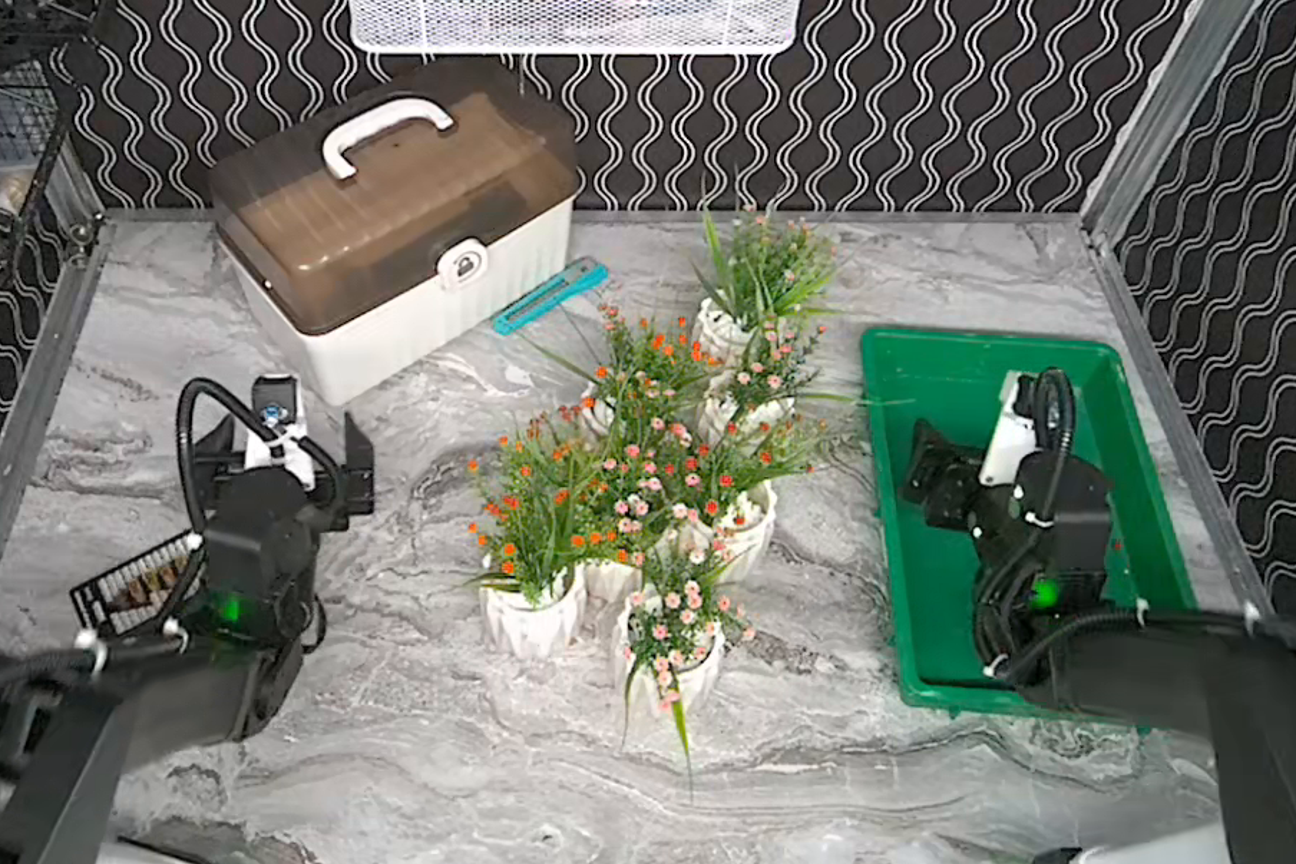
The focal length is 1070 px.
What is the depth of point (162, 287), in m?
1.163
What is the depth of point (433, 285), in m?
0.996
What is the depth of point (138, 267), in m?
1.179
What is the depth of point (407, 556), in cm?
96.2
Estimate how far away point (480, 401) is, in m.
1.072
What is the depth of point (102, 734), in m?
0.465
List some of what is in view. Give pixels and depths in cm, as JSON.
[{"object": "green grass potted plant", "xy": [769, 265], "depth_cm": 102.0}, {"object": "pink flower plant middle pot", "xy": [777, 363], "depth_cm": 92.4}, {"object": "teal utility knife", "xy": [581, 278], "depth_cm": 115.4}, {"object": "red flower potted plant", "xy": [653, 366], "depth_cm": 91.5}, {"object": "white box brown lid", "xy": [359, 235], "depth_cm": 92.2}]
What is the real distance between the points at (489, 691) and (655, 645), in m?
0.182
